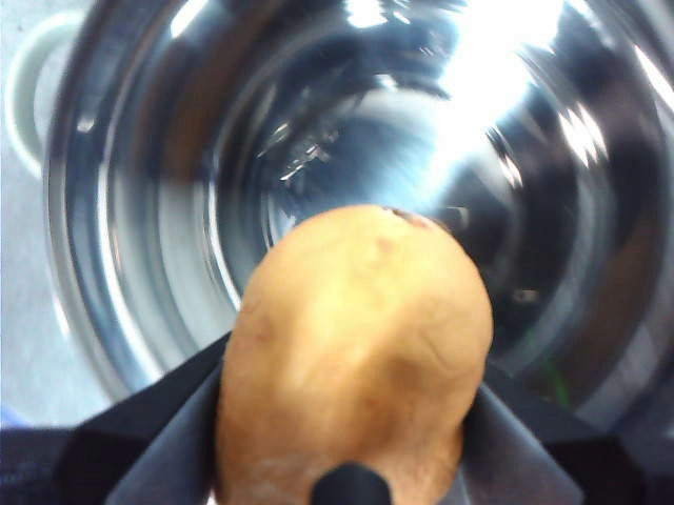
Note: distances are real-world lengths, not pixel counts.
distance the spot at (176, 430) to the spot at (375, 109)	206 millimetres
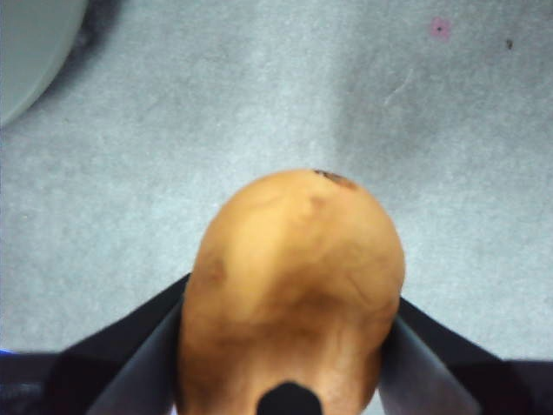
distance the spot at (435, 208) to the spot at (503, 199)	38 millimetres
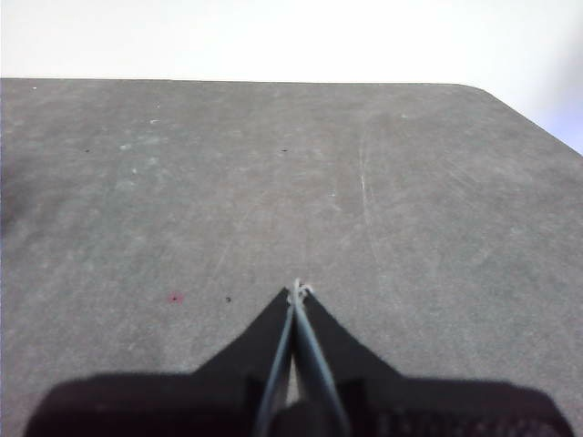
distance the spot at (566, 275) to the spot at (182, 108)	514 millimetres
